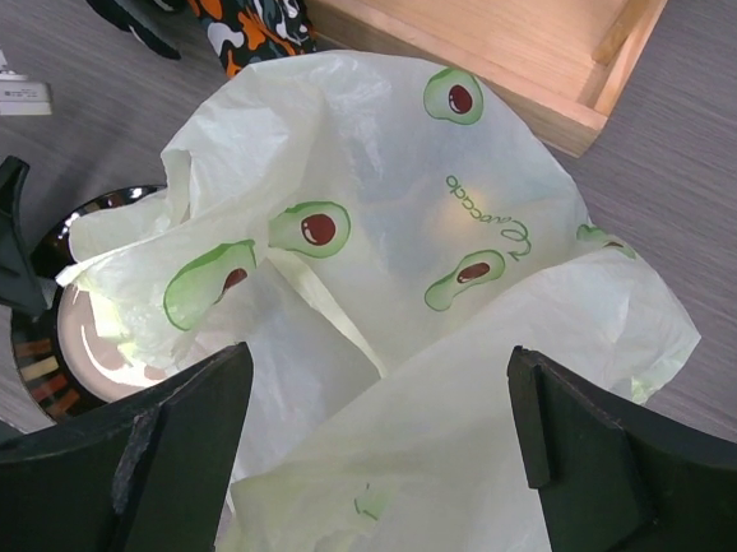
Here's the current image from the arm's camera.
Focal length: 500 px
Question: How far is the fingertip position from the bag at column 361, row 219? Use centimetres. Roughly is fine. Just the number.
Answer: 20

